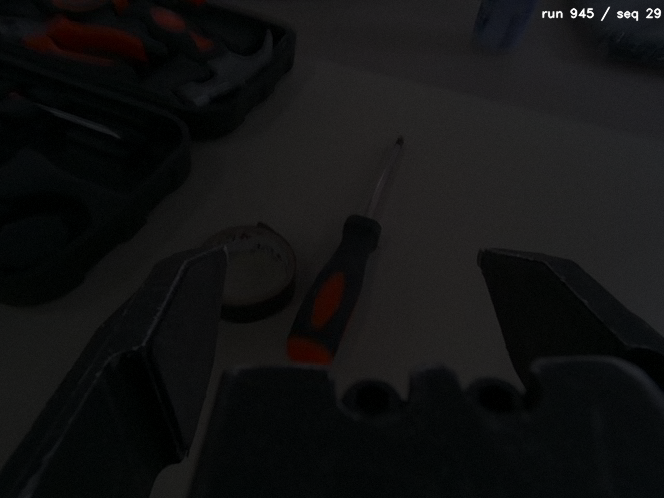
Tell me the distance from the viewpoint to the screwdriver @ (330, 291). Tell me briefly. About 204 mm.
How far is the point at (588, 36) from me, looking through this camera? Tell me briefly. Close to 395 mm.
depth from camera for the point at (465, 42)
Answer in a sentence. The camera is 393 mm from the point at (465, 42).
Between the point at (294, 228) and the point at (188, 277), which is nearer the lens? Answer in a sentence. The closer one is the point at (188, 277).
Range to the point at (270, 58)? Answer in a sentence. It's about 317 mm away.
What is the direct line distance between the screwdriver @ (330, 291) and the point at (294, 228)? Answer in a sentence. My estimate is 49 mm.
